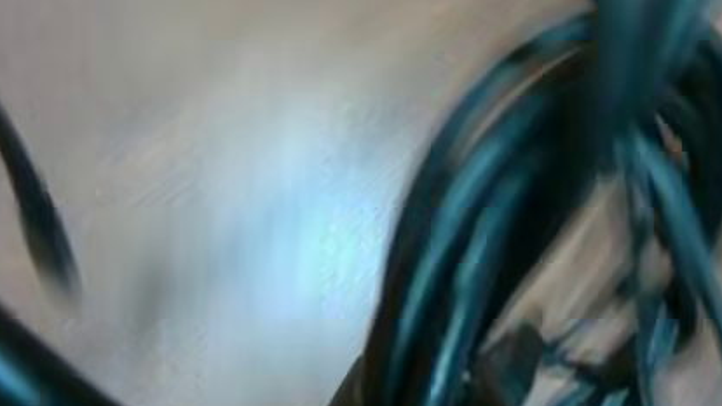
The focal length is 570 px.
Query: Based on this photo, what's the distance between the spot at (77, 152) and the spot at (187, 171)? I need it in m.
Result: 0.047 m
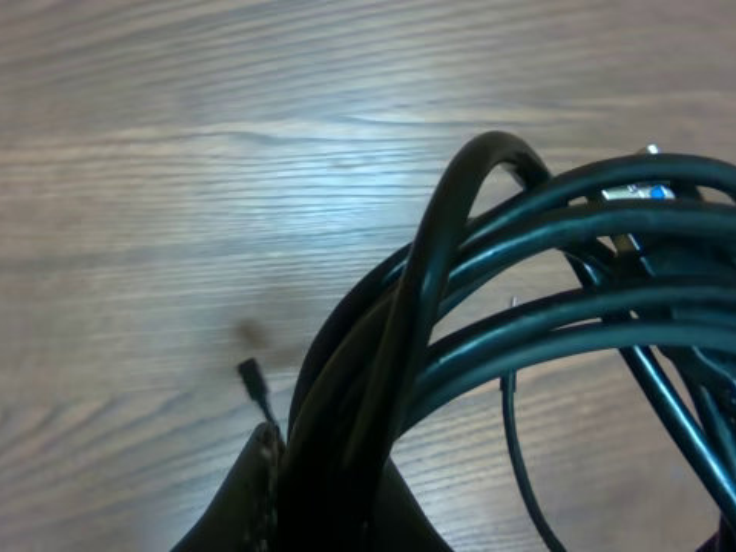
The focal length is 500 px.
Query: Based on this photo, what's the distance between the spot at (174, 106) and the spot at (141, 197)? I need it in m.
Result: 0.060 m
